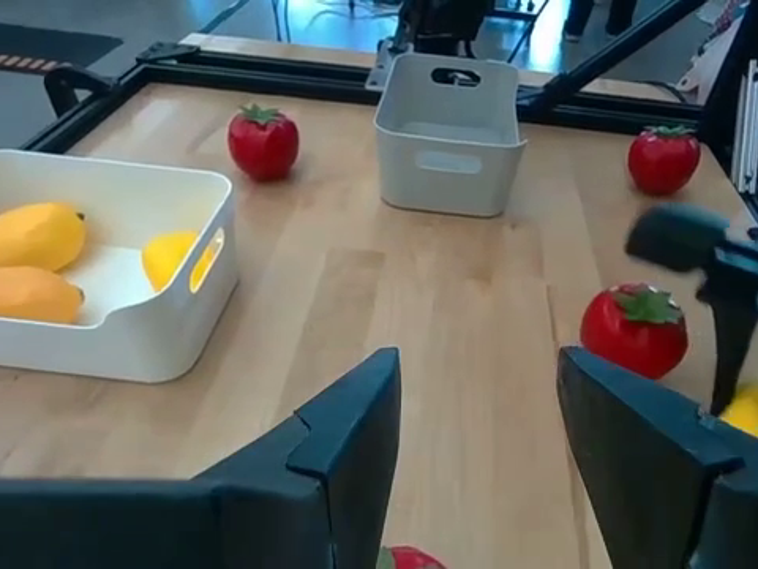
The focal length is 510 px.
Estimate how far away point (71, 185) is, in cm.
38.0
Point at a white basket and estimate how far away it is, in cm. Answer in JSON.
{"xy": [446, 120], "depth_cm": 60.8}
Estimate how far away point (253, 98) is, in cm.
63.7
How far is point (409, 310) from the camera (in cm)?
40.1
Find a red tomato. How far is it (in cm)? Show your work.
Pixel: (635, 323)
Opposite edges: (589, 306), (686, 347)
Size in pixels = sqrt((686 - 589)**2 + (347 - 306)**2) = 105 px
Physical size ~ 6.6 cm
Distance = focal length * physical size / size in pixels = 510 * 6.6 / 105 = 32.1 cm
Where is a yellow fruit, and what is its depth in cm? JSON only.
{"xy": [35, 236], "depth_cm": 36.2}
